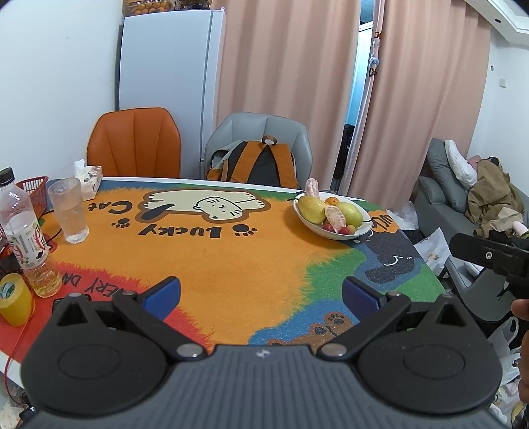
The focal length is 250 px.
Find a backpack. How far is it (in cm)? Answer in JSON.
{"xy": [243, 161], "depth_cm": 96.9}
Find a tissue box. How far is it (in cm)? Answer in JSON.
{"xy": [91, 176], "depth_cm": 57.9}
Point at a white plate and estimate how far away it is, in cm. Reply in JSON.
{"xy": [366, 227], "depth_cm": 57.4}
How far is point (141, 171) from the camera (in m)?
1.137
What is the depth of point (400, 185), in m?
2.011
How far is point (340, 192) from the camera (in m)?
2.006
